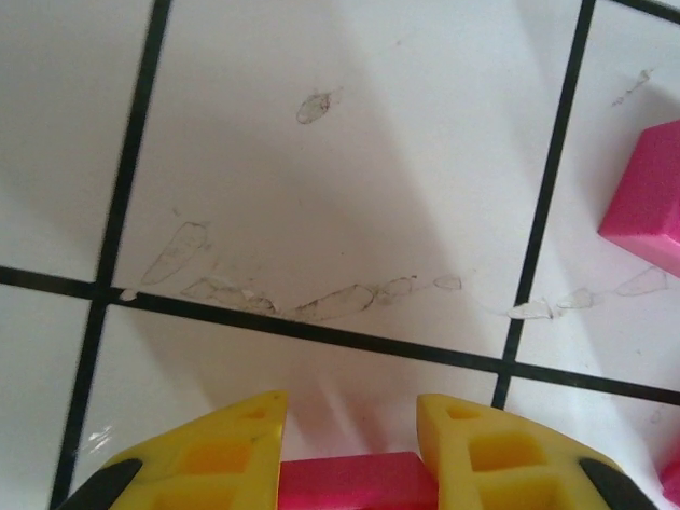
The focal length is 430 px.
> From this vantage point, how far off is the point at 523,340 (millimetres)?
Looks like 110 millimetres.
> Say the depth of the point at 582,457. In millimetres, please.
About 63 millimetres from the camera.
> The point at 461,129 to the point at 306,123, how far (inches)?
Around 1.5 inches.
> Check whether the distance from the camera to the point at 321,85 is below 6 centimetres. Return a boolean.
False
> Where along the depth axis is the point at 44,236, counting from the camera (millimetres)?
91 millimetres, roughly.
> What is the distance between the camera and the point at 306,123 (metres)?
I'd say 0.099 metres.
